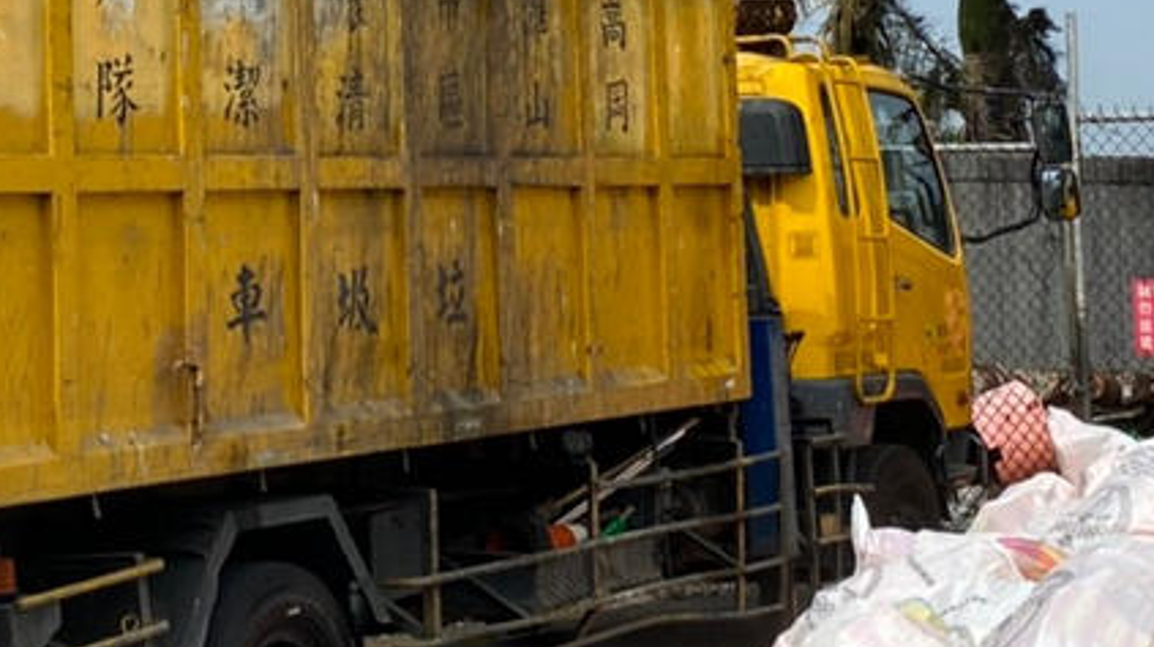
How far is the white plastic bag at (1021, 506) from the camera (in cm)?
839.8
